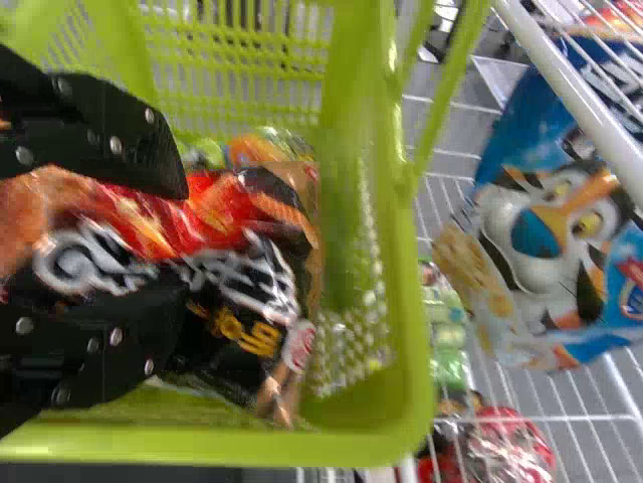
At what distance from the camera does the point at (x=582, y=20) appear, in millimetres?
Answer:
Looks like 351 mm.
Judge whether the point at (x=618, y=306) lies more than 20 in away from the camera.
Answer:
No.
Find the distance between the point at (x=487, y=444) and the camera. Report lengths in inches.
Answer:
Looks like 16 in.
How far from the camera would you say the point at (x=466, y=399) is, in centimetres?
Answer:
It's about 59 cm away.
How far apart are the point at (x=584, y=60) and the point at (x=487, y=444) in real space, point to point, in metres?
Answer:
approx 0.38 m
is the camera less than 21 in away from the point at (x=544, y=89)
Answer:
Yes.
